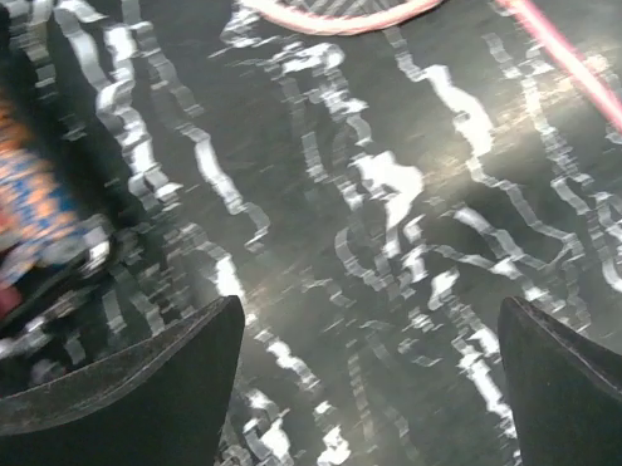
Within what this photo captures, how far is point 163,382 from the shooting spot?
98 mm

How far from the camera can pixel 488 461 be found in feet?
0.981

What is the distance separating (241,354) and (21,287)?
0.509 feet

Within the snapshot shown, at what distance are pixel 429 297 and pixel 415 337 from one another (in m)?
0.026

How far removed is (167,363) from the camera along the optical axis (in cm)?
10.0

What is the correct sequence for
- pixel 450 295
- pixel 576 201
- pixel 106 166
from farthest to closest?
1. pixel 106 166
2. pixel 450 295
3. pixel 576 201

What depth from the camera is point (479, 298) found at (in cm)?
28.5

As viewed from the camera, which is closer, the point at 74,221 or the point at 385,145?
the point at 385,145

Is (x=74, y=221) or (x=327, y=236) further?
(x=74, y=221)

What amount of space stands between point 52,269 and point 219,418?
0.886 ft

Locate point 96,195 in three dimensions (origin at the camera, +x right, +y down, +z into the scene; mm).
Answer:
(-136, -24, 366)

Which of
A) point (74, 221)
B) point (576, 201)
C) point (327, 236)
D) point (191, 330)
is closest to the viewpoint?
point (191, 330)

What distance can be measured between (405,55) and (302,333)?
17.2 cm

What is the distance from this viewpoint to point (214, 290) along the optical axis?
35.7cm

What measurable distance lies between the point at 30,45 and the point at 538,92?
1.072 ft

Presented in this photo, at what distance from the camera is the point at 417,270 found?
297mm

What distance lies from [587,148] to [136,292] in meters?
0.296

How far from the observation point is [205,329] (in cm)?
12.1

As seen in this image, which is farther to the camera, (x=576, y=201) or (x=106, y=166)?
(x=106, y=166)

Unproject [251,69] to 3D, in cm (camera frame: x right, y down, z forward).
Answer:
(-3.3, -9.3, 31.8)

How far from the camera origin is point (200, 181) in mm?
346

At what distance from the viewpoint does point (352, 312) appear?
1.044 feet

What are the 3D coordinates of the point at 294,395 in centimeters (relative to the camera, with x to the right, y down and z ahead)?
(-0.9, 10.3, 34.6)
